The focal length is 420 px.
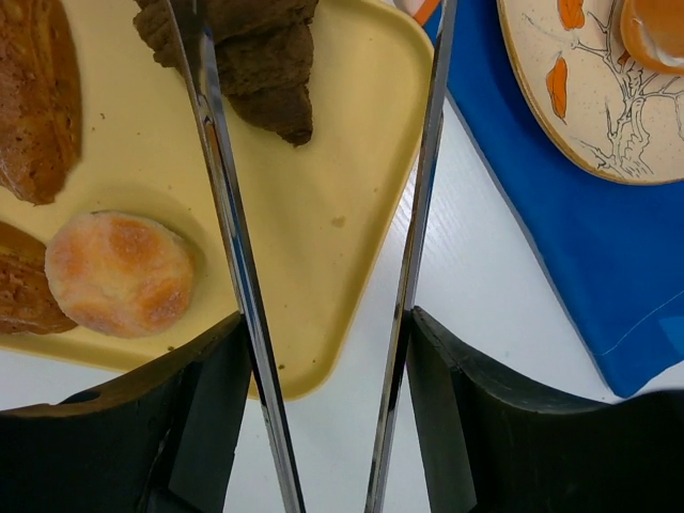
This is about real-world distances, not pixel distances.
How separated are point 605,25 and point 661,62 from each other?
3.3 centimetres

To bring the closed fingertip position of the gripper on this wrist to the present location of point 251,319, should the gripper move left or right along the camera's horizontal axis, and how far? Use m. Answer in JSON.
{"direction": "left", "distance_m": 0.022}

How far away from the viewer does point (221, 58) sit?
15.6 centimetres

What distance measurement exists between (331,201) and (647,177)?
6.43 inches

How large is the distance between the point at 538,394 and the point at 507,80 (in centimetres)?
18.3

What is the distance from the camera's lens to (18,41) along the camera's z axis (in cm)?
16.6

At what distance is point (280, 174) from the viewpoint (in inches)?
8.55

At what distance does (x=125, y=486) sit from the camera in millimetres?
64

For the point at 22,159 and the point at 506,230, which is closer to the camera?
the point at 22,159

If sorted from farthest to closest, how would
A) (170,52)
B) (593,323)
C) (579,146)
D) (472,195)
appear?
(593,323) > (472,195) > (579,146) > (170,52)

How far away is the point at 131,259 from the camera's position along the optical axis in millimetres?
189

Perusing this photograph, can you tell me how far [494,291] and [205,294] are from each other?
17.1 centimetres

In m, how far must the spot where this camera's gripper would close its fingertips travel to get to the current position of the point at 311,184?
0.09

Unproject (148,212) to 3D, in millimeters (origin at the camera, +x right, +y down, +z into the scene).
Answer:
(-100, -24, 215)

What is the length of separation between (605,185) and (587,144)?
38mm

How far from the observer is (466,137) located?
22.2 centimetres

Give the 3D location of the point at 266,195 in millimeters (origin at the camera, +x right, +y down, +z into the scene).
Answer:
(-40, -34, 220)

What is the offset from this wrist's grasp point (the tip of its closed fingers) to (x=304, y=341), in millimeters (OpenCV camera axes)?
(-19, 30, 104)

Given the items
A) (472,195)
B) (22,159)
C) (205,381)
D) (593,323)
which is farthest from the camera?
(593,323)

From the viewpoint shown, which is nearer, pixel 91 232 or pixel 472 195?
pixel 91 232

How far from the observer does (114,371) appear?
0.765 feet

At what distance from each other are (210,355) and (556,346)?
0.830ft

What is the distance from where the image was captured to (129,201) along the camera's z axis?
0.21m

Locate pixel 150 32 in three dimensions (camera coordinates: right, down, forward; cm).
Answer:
(-7.2, -8.5, 15.6)

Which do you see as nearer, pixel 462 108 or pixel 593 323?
pixel 462 108

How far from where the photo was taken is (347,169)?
220 millimetres

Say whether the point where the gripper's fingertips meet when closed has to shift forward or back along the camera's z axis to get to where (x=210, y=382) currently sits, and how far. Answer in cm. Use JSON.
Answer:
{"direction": "back", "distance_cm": 5.1}
